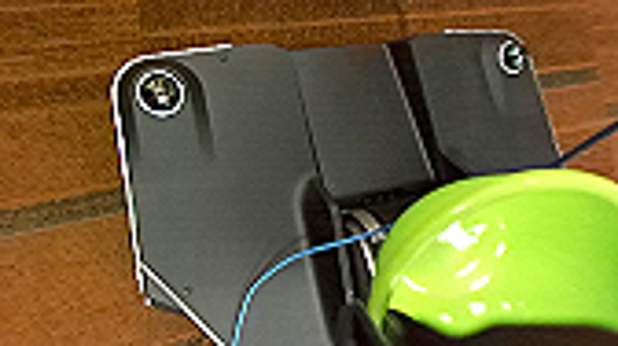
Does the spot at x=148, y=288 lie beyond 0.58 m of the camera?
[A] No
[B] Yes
[A]
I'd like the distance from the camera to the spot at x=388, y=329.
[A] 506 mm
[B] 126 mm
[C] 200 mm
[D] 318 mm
[B]
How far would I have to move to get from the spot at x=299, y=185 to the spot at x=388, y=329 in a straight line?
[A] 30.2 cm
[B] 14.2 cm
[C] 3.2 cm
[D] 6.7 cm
[A]
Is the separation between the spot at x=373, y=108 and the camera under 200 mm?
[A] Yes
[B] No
[B]
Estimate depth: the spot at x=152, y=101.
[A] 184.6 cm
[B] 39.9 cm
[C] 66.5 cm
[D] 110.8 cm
[B]
